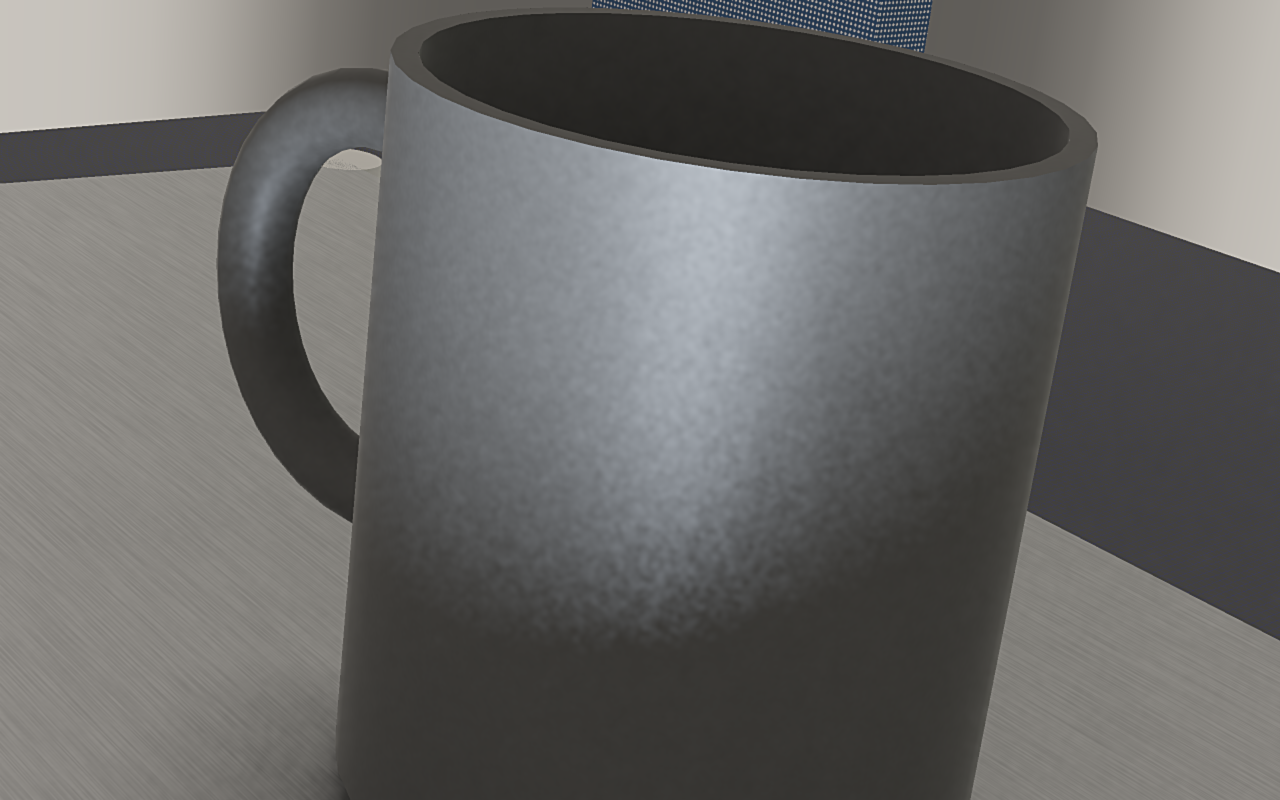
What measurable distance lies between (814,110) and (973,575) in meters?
0.070

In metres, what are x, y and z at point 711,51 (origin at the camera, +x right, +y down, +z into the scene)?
(0.009, -0.044, 0.278)

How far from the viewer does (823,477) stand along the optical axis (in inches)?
8.65

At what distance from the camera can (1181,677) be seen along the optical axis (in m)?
0.313

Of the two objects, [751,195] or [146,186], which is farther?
[146,186]

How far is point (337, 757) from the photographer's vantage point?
0.864ft

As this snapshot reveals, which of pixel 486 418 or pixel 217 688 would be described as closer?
pixel 486 418

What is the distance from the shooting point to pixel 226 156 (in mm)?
5395

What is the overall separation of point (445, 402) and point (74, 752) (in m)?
0.069

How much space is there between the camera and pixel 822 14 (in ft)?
12.084

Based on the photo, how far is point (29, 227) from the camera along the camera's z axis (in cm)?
44.1

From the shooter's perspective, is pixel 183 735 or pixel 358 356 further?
pixel 358 356

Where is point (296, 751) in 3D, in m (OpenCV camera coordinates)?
(-0.041, 0.042, 0.265)

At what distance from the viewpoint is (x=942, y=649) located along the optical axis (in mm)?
237

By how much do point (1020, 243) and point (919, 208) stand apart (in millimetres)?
15

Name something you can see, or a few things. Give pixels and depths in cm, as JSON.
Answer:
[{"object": "mug", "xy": [669, 400], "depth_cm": 21.6}]

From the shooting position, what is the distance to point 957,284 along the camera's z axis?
21.8cm

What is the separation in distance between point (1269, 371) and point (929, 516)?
4.740m
